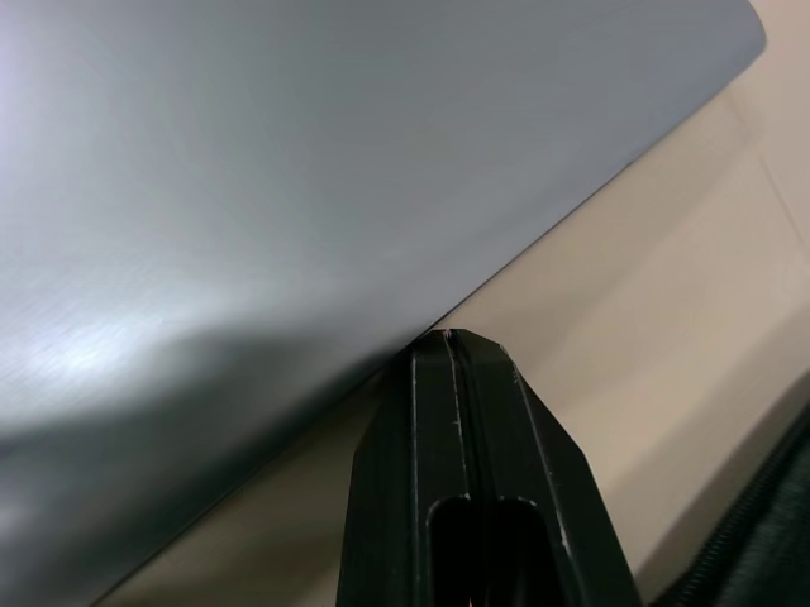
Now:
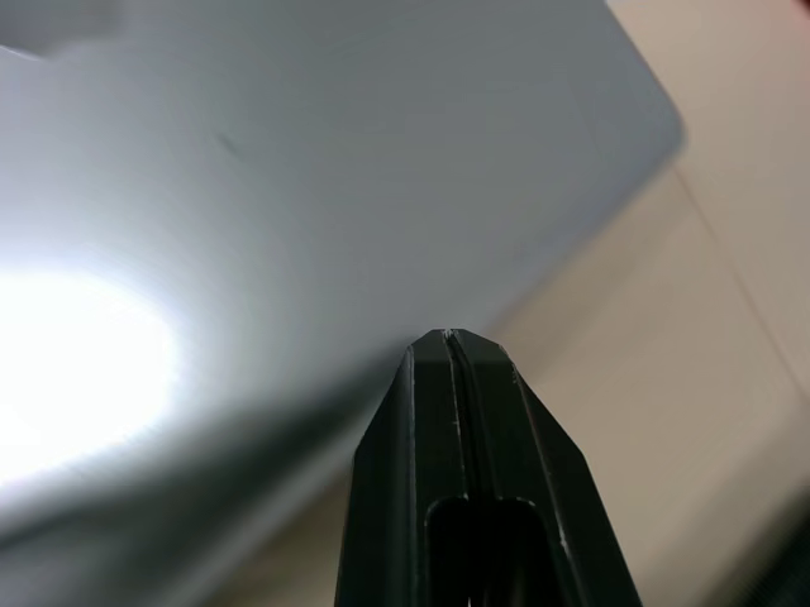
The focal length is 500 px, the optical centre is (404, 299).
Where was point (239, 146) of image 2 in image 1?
out of view
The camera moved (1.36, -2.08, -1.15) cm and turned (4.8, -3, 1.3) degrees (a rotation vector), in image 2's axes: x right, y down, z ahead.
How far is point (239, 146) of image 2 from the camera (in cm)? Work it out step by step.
Same point in image 1: out of view, so can't triangulate
Estimated depth ≈ 9.3 cm
